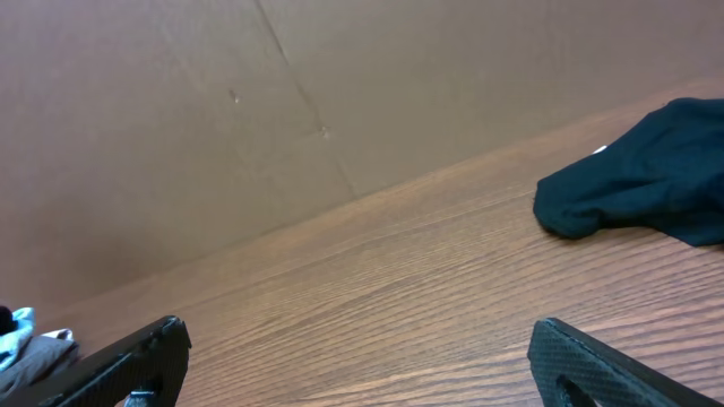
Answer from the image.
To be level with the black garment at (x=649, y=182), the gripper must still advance 0.25 metres.
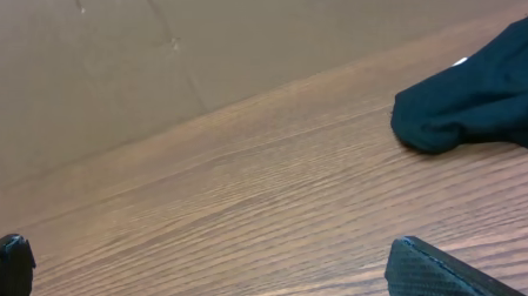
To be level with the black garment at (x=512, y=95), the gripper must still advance 0.25 metres.
